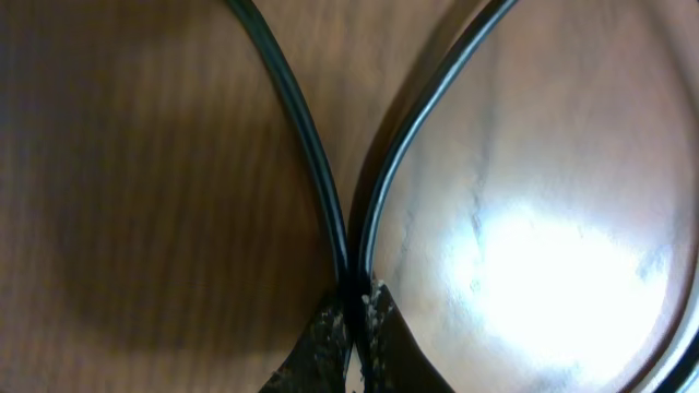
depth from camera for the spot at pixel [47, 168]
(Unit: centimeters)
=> It's roughly 9.1 centimeters from the lens.
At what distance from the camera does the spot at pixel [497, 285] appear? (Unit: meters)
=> I'd say 0.097 meters.
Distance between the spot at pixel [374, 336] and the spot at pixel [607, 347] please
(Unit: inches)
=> Looks like 2.9 inches.
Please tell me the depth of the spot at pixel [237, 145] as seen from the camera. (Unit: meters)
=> I'd say 0.090 meters.
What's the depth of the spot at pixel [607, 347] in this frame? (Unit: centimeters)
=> About 10.1 centimeters from the camera.
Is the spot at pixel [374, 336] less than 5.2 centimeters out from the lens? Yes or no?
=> No.
